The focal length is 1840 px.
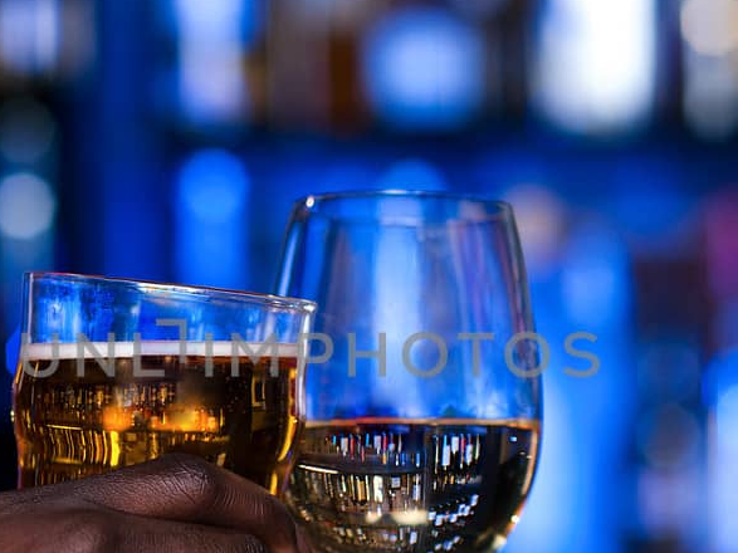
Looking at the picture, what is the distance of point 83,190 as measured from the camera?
8.07 ft

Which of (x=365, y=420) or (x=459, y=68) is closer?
(x=365, y=420)

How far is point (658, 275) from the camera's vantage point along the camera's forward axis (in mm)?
2676

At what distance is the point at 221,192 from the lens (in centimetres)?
262

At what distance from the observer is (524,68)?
2587 millimetres

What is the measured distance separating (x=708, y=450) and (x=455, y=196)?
1.60 m

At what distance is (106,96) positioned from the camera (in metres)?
2.45

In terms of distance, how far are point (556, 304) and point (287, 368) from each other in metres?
1.72

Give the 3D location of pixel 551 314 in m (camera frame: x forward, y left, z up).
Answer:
(2.64, -0.26, -0.06)

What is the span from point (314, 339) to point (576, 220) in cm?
171

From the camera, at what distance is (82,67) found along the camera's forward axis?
8.09 ft

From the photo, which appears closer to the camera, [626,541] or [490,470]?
[490,470]

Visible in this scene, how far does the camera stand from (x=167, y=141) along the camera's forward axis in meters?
2.48

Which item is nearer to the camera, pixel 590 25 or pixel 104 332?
pixel 104 332

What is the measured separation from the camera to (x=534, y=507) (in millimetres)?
2573

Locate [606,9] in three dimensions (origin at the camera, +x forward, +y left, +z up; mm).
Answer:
(2533, -322, 362)

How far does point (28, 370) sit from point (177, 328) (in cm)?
9

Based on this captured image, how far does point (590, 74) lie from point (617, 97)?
49 mm

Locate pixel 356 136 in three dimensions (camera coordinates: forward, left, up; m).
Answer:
(2.48, 0.02, 0.19)

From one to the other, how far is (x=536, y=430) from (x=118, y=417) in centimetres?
26

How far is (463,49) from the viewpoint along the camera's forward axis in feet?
8.49
